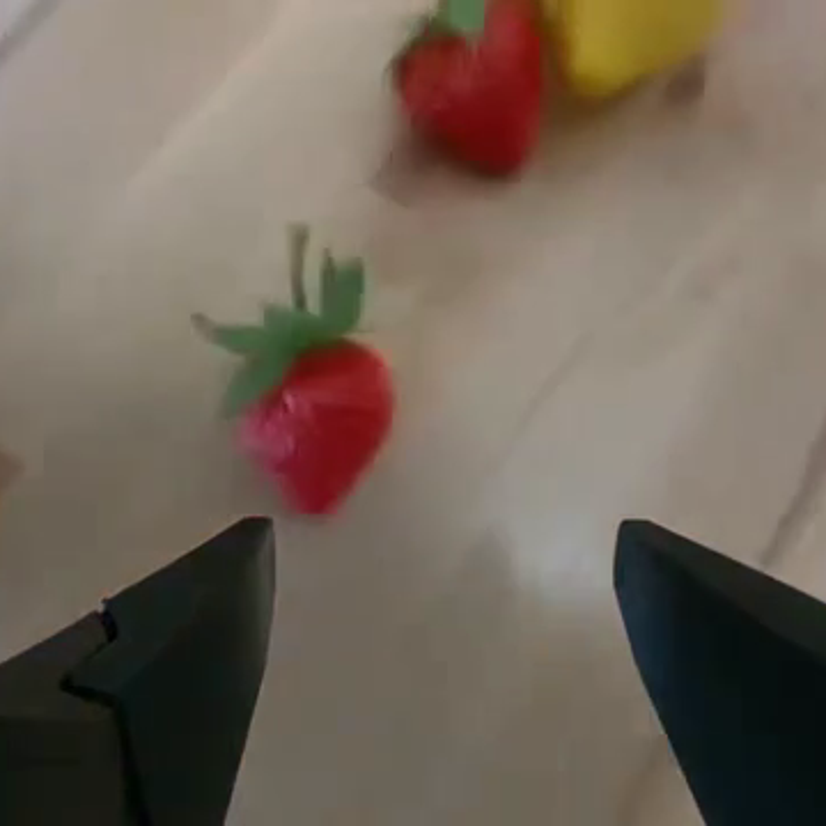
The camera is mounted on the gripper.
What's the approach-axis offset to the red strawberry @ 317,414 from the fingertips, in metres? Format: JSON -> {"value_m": 0.032}
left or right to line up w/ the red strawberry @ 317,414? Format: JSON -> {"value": "left"}
